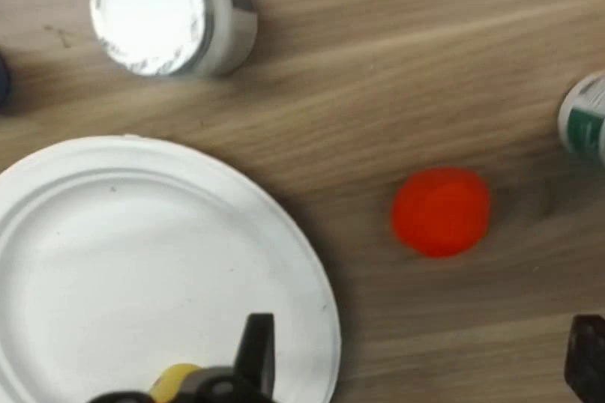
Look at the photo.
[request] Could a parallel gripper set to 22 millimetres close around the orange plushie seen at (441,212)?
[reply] No.
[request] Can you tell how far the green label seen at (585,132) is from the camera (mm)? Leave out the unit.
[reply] 231
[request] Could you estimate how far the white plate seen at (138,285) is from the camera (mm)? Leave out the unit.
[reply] 313
